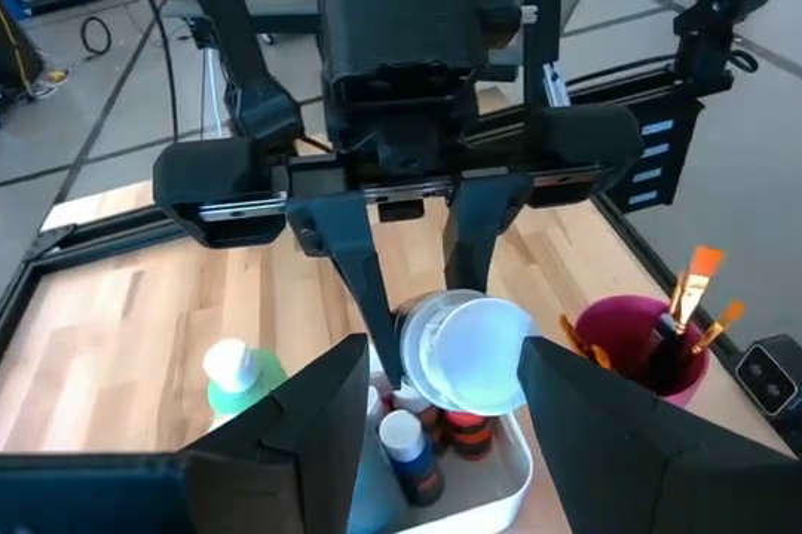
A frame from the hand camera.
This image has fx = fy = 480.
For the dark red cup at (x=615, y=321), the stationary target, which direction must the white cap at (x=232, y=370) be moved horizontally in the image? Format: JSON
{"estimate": "right"}

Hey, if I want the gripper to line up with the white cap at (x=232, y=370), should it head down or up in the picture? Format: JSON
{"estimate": "down"}

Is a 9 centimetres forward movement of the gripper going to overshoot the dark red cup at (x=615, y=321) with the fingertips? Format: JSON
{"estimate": false}

